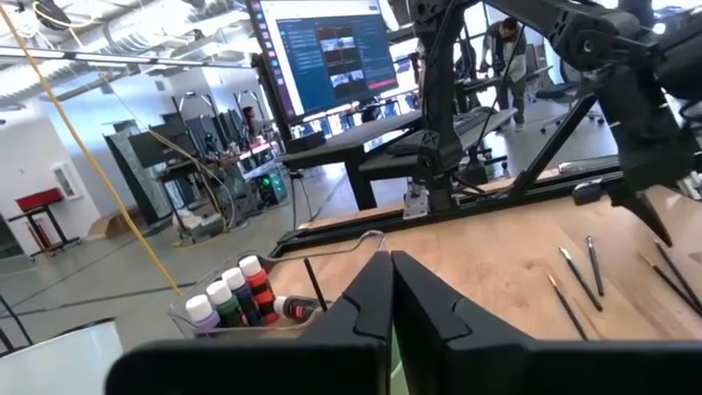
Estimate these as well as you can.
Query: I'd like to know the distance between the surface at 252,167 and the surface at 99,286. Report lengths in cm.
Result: approx 232.2 cm
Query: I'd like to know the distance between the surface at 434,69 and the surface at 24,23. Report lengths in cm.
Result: approx 508.4 cm
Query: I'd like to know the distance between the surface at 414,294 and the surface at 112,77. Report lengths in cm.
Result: approx 616.7 cm
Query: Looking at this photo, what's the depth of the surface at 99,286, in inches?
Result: Roughly 141.9 in.
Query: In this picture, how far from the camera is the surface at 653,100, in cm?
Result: It's about 37.4 cm away.
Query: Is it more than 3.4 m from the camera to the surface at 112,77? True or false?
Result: True
